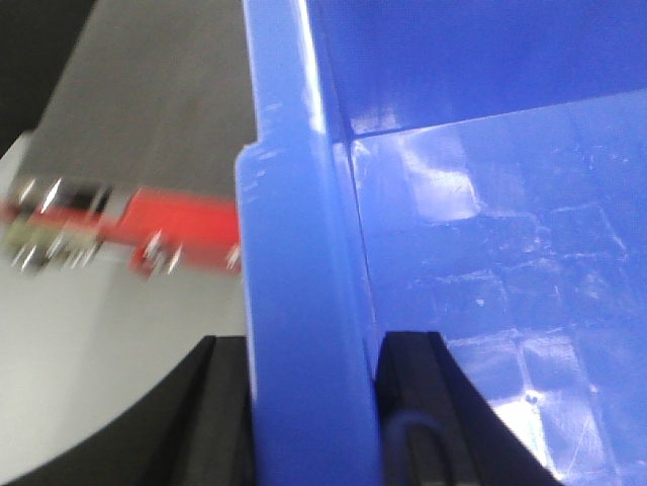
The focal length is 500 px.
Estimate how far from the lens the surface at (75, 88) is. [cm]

Around 58.5 cm

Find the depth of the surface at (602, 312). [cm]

Around 26.2 cm

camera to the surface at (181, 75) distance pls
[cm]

Around 58.4 cm

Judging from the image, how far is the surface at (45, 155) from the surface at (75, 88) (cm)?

Around 9.4 cm

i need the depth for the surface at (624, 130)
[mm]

Around 292 mm

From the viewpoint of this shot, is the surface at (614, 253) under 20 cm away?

No

